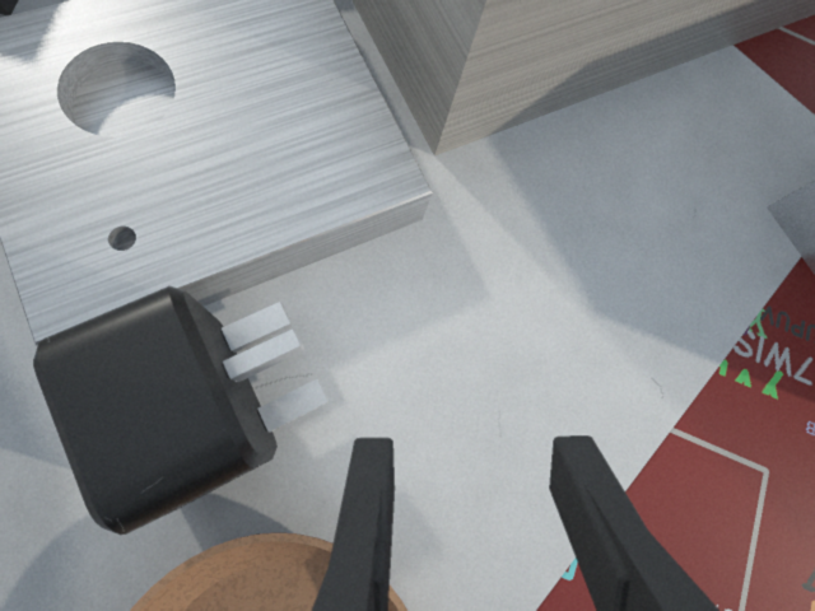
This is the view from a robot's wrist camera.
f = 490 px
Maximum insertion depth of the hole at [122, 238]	0.6 cm
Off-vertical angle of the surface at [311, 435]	90°
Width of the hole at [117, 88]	2.9 cm
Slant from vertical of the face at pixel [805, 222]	0°
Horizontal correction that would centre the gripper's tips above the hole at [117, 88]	12.7 cm
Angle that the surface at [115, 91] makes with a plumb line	90°
